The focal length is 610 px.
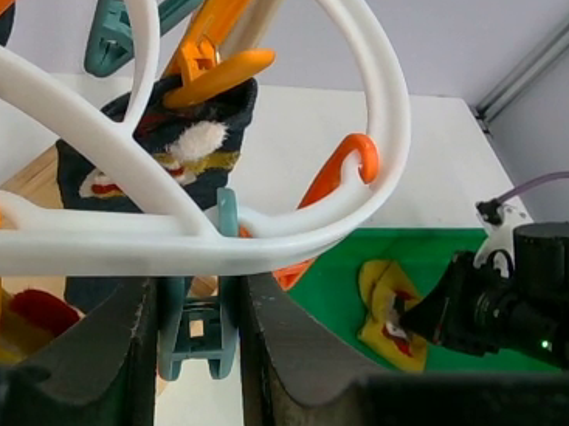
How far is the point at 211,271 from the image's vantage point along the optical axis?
4.68 inches

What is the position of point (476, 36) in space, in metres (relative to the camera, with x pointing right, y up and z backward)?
(0.277, 0.258, -0.909)

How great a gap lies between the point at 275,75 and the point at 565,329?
19.28 inches

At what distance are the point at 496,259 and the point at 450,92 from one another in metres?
0.45

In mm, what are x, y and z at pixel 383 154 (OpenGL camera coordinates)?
(23, 14, -147)

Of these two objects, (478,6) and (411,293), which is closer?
(411,293)

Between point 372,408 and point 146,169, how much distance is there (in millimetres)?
77

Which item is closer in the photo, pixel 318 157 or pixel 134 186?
pixel 134 186

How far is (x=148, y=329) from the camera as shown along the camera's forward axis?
0.11m

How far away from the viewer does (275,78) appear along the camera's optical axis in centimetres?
84.7

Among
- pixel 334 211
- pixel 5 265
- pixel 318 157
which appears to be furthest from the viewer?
pixel 318 157

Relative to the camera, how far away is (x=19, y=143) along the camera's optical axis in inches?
25.53

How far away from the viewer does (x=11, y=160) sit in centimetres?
63.2

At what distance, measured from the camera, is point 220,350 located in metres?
0.14

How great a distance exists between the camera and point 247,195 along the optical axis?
74.6cm

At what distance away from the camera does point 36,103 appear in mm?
104

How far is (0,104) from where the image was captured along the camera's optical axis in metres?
0.67

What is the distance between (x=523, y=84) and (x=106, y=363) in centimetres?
104.8

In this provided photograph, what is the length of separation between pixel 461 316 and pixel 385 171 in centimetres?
51.1

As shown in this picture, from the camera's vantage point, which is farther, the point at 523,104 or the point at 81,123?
the point at 523,104

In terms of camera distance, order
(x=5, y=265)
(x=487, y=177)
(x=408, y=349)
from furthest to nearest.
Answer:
(x=487, y=177), (x=408, y=349), (x=5, y=265)

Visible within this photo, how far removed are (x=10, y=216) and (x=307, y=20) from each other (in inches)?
28.45

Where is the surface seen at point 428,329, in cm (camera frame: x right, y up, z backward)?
(15.0, -12.2, -66.7)
